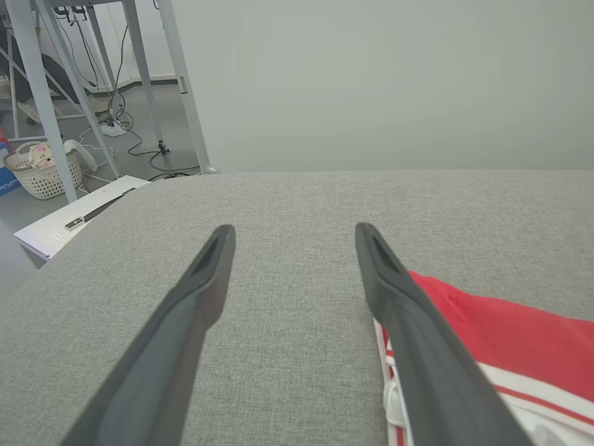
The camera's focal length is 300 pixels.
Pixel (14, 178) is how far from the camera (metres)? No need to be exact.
Approximately 1.12 m
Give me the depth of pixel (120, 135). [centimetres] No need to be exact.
Approximately 153 cm
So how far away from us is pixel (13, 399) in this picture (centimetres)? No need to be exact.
Approximately 18 cm
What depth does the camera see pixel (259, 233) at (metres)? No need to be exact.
Approximately 0.30 m
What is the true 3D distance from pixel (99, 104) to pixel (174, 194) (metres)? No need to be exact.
Approximately 2.03 m
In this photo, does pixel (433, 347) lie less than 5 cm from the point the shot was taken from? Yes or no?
No
